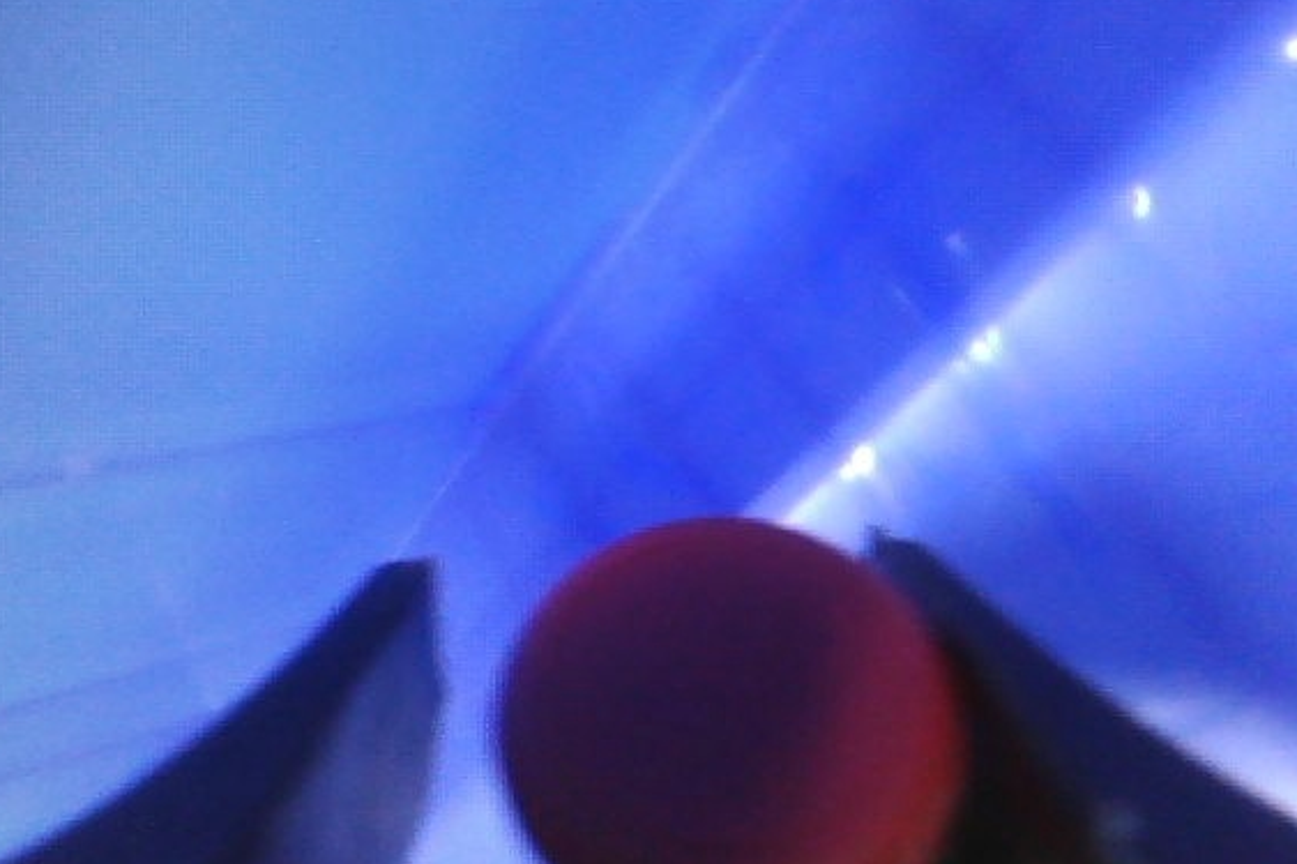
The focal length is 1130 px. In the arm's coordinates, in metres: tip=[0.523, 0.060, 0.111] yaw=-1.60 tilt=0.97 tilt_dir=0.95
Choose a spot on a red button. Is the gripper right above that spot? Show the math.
Red button: pixel (731, 708)
Spot straight below the gripper: (655, 637)
Error right in the image ≈ 0.022 m
Error up in the image ≈ -0.001 m
Image right, in the arm's axes = (cos(yaw), sin(yaw)) = (cos(-1.60), sin(-1.60)) = (-0.029, -1.000)
Image up, in the arm's axes = (-sin(yaw), cos(yaw)) = (1.000, -0.029)
Move = error right × image right + error up × image up = 0.022 × (-0.029, -1.000) + (-0.001) × (1.000, -0.029) = (-0.002, -0.022) m
New position = tip + move = (0.523, 0.060) + (-0.002, -0.022) = (0.521, 0.038) m
Distance to move = √((-0.002)² + (-0.022)²) = 0.022 m
Lined up (within 0.02 m)? 0.022 ≥ 0.02, so no
